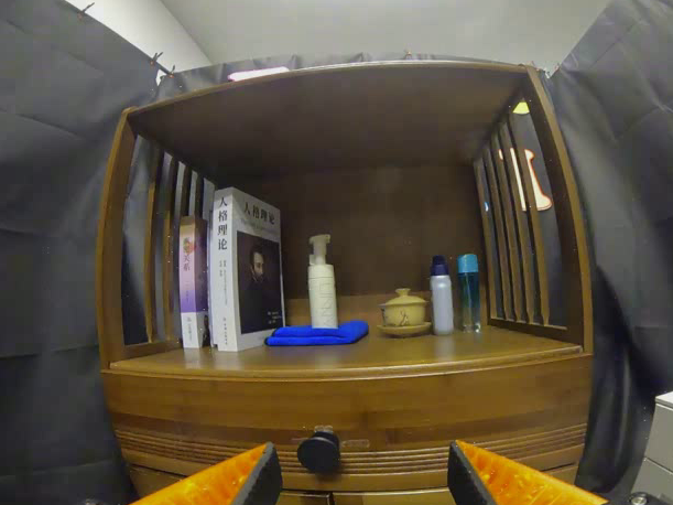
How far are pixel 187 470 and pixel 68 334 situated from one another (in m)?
0.754

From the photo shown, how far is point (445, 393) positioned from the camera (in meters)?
0.294

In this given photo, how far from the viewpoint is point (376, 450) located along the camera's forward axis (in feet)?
0.951

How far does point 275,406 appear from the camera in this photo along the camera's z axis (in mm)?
313

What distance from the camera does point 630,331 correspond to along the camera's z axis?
86.4cm

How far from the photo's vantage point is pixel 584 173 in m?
1.142

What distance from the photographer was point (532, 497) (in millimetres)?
73

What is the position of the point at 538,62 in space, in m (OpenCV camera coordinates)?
(1.098, -1.302, 1.548)

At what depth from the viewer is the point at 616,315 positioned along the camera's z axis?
934mm

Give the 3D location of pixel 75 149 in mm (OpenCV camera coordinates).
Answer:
(-871, -428, 927)

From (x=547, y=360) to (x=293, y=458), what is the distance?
27.7 cm

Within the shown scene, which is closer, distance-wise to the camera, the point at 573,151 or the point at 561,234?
the point at 561,234

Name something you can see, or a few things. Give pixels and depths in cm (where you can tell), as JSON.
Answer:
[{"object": "white pump bottle", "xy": [322, 283], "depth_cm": 59.7}, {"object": "small lidded pot", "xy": [404, 311], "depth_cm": 54.8}, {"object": "round dark knob", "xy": [318, 452], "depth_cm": 27.4}, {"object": "folded blue cloth", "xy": [317, 333], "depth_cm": 53.4}, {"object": "countertop", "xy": [438, 346]}]

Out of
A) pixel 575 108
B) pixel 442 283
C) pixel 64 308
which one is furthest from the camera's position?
pixel 575 108

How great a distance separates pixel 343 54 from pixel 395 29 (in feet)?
1.619

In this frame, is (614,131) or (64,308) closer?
(64,308)

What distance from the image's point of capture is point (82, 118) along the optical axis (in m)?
0.948

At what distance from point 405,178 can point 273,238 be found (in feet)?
1.005
